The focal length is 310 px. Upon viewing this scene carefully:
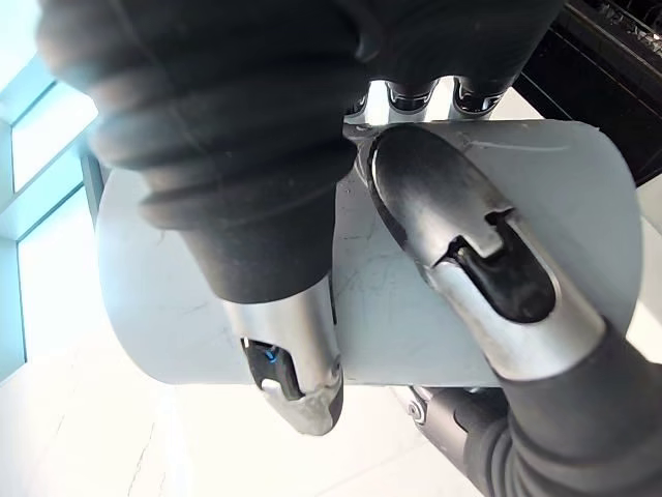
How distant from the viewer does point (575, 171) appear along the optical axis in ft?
0.278

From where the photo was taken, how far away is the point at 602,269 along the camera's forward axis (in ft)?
0.273

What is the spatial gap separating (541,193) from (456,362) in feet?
0.166

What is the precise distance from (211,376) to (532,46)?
0.380ft

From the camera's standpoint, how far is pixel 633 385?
0.068m

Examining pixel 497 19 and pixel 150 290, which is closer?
pixel 497 19

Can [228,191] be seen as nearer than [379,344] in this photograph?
Yes

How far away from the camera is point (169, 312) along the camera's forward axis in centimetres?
8.6

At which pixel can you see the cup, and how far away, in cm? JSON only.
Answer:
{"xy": [590, 198], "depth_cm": 8.3}

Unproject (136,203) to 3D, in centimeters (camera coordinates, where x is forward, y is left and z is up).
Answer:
(8.7, 5.2, 1.6)

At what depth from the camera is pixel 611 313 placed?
8.5 centimetres

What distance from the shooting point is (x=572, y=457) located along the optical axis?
7.8 cm

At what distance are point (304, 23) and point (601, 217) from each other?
0.088 m

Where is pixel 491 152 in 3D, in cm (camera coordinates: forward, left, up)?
(8.6, -4.6, 2.9)

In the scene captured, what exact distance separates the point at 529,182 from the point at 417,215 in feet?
0.129

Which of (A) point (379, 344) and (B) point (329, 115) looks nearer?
(B) point (329, 115)

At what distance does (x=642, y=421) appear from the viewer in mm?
70

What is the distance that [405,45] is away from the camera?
0.063 meters
